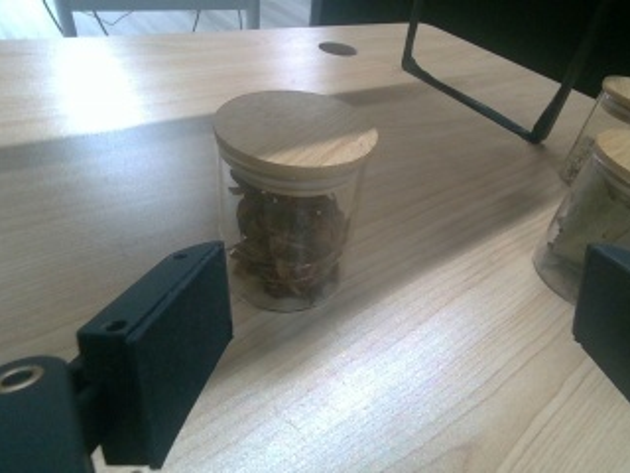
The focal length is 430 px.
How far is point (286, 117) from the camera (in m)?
0.180
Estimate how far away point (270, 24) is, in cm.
262.9
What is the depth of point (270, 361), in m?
0.189
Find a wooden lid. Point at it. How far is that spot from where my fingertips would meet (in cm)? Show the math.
Where the fingertips would meet: pixel (402, 265), depth: about 11.4 cm
Wooden lid: pixel (292, 135), depth: about 17.0 cm
Forward = object depth - fingertip depth = 17.0 - 11.4 = 5.6 cm
Right of the fingertips: about -3.9 cm
Down from the fingertips: about -4.8 cm
Total distance = sqrt(forward^2 + right^2 + down^2) = sqrt(5.6^2 + (-3.9)^2 + (-4.8)^2) = 8.3 cm
